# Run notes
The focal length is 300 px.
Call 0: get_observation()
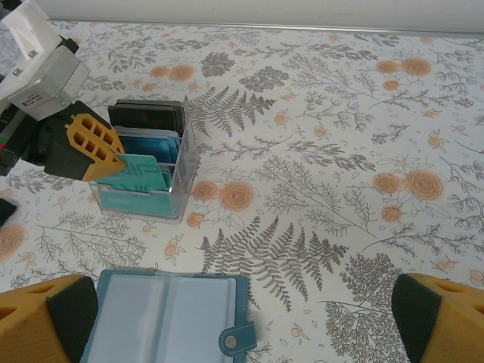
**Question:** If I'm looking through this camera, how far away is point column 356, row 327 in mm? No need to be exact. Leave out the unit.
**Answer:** 275

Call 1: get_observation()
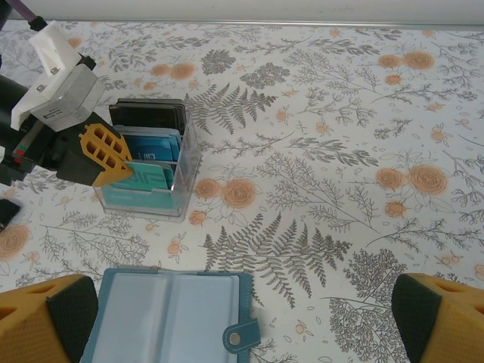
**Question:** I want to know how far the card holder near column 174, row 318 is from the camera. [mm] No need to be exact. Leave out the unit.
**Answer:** 291

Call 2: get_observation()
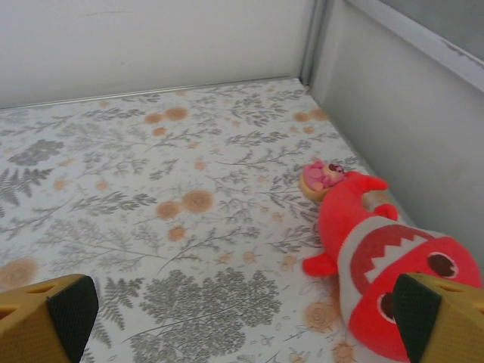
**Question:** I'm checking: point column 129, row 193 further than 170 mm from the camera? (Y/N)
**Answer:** Y

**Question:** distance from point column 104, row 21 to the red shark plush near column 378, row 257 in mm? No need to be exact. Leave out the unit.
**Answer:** 565

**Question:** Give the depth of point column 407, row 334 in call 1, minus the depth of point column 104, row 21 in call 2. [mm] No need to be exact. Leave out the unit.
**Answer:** -433

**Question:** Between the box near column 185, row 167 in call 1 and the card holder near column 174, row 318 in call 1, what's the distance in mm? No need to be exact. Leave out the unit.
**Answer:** 162

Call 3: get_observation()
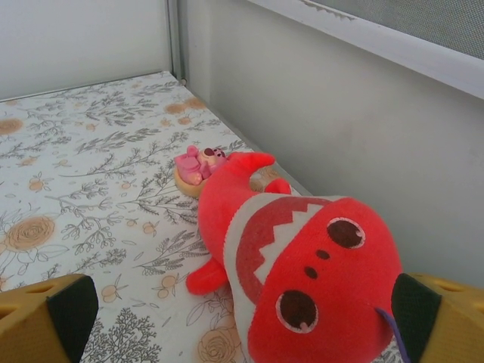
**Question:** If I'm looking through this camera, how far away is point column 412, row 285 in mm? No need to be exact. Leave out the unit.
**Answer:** 85

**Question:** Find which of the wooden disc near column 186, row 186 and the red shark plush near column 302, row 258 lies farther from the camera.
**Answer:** wooden disc

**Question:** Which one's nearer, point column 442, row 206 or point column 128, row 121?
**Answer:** point column 442, row 206

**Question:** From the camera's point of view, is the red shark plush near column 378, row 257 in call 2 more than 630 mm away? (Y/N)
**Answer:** N

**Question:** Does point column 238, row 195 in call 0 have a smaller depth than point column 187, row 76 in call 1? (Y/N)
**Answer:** Y

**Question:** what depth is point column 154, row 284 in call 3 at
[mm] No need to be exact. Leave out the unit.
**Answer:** 250

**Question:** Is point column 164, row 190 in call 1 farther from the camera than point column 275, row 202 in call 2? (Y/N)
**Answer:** N

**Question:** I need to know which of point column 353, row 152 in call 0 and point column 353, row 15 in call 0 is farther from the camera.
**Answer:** point column 353, row 15 in call 0

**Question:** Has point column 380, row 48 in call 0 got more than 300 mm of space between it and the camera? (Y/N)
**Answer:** Y

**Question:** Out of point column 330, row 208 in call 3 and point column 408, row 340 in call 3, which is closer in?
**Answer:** point column 408, row 340 in call 3

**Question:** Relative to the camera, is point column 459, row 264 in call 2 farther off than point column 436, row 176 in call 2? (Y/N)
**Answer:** N

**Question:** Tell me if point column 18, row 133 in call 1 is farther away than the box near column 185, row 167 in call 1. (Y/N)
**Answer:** N

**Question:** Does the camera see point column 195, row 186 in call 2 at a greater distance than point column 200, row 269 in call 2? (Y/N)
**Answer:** Y

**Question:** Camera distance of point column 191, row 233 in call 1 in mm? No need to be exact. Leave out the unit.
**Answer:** 342

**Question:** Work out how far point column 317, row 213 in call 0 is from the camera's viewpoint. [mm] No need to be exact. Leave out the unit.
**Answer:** 338

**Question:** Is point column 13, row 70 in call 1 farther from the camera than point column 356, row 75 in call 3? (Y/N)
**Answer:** Y

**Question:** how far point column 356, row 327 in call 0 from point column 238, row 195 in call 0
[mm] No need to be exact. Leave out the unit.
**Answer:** 184

